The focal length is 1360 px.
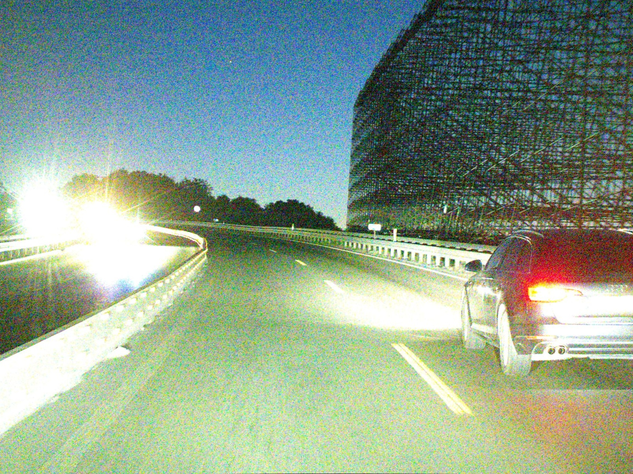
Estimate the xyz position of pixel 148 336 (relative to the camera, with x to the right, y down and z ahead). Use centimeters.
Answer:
(-218, 129, 1763)

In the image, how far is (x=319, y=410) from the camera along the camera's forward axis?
35.6 feet

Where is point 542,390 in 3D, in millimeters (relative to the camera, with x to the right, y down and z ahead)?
(2010, 1350, 12010)

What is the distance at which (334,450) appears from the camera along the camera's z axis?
897cm

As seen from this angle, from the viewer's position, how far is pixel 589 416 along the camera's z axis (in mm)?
10731

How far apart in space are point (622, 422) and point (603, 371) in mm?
1701

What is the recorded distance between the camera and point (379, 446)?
9.20 m

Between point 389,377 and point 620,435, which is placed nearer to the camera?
point 620,435

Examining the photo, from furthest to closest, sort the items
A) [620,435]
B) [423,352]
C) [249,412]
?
1. [423,352]
2. [249,412]
3. [620,435]

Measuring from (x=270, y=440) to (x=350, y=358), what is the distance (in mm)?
5529

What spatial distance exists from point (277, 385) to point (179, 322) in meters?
7.89

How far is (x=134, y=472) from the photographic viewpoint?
324 inches

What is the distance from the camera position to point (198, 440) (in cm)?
936

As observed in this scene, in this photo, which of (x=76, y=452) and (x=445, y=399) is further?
(x=445, y=399)

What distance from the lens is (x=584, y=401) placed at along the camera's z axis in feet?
38.3

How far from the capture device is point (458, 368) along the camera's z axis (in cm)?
1403

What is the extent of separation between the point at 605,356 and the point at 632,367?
24 centimetres

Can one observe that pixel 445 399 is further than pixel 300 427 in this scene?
Yes

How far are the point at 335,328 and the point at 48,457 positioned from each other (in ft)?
34.9

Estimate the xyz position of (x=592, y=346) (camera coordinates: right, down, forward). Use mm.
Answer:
(2305, 914, 11326)

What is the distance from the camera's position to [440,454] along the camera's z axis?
8.87 metres

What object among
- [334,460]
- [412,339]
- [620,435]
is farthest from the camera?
[412,339]

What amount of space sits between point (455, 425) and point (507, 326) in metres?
3.56
